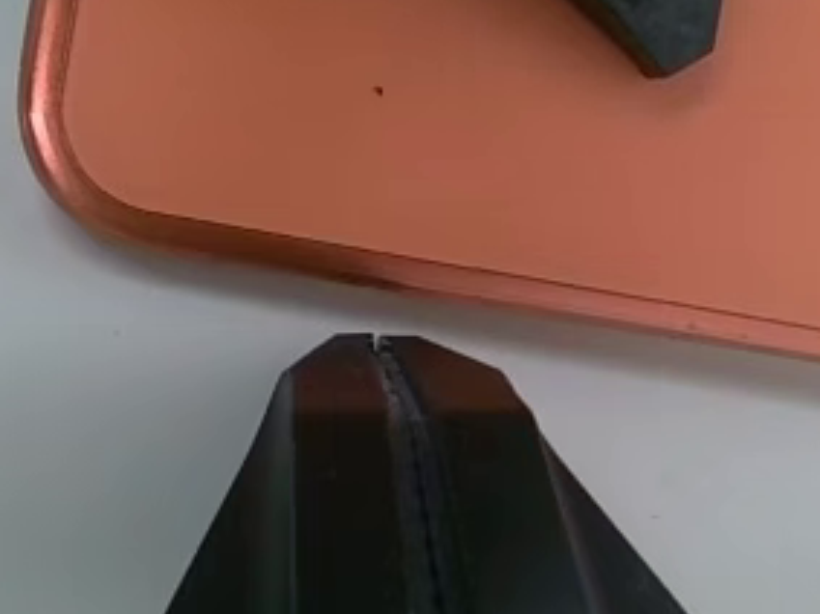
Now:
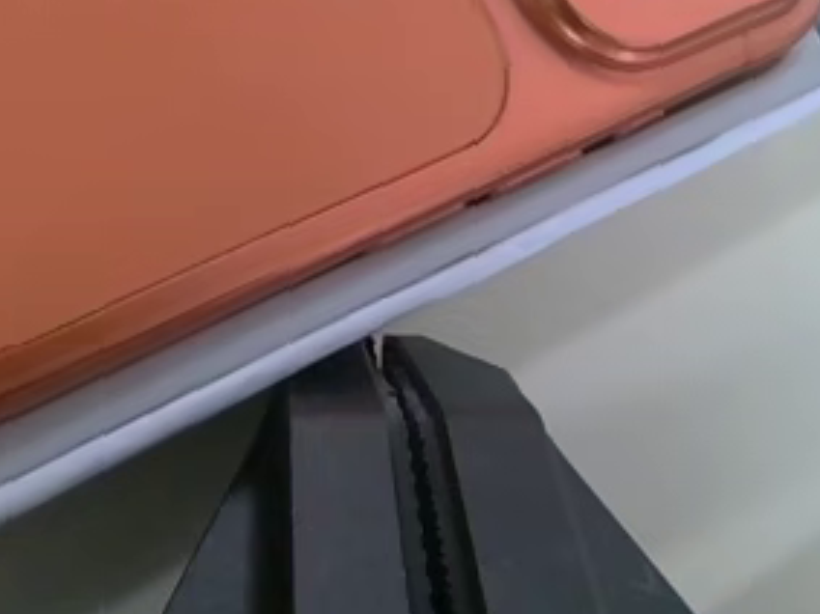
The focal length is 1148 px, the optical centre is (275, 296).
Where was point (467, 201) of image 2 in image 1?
moved
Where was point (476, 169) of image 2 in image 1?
moved
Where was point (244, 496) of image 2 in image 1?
on the gripper
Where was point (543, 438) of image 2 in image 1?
on the gripper
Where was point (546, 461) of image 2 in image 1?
on the gripper
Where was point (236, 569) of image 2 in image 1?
on the gripper
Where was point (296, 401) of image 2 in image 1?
on the gripper
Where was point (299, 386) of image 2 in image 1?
on the gripper
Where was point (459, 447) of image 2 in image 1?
on the gripper
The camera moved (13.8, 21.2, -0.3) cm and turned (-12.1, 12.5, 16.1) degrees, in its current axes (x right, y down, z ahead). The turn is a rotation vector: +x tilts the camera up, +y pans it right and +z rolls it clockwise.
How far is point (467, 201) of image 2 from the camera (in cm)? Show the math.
Same point in image 1: it moved, so can't triangulate
Depth by eye: about 9.4 cm
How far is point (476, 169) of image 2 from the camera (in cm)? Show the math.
Same point in image 1: it moved, so can't triangulate
Depth by eye: about 9.1 cm
